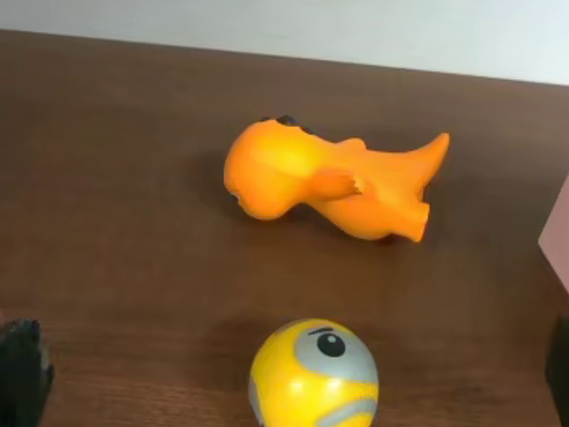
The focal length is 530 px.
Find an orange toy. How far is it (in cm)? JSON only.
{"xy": [360, 185], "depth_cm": 32.4}
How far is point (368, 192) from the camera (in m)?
0.327
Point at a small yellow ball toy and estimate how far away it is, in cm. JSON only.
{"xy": [313, 369], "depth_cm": 21.3}
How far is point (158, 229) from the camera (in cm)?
35.5
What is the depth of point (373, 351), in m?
0.290
